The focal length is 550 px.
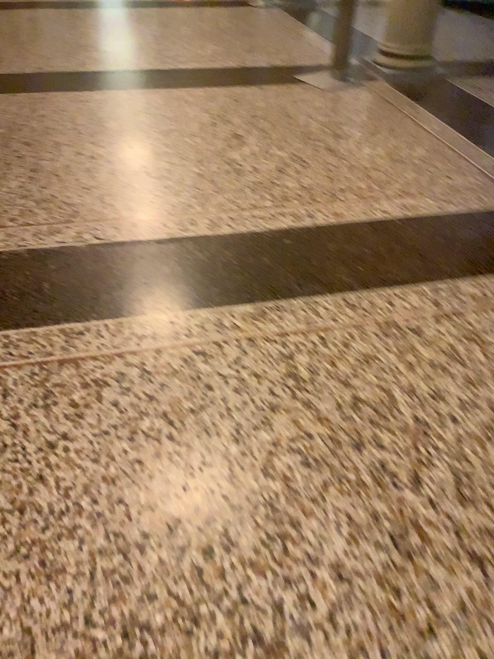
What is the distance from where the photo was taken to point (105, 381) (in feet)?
5.56

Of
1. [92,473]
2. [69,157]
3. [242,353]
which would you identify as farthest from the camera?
[69,157]

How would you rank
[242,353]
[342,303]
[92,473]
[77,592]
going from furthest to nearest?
[342,303], [242,353], [92,473], [77,592]

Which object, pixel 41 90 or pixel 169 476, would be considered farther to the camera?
pixel 41 90

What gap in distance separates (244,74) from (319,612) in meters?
4.39

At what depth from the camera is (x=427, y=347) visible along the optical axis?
6.17 feet

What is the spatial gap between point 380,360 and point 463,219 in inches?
48.5

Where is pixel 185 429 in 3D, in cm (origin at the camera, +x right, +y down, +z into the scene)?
(-17, 30, 155)

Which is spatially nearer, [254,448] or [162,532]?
[162,532]

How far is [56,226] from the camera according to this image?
2443 millimetres

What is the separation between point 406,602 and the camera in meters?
1.19

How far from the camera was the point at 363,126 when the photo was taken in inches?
147

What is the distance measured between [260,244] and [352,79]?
2797 mm

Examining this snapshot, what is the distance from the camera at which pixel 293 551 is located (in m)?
1.28

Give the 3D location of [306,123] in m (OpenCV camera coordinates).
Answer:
(0.41, -1.35, 3.73)

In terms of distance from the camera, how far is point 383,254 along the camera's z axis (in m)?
2.37

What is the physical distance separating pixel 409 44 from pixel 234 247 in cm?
305

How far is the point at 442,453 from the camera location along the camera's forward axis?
1524 millimetres

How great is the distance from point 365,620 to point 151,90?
13.4 feet

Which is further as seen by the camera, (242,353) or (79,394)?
(242,353)

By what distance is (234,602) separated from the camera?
1.18 metres

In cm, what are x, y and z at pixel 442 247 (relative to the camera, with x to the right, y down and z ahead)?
(88, -34, 245)

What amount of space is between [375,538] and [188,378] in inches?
28.5
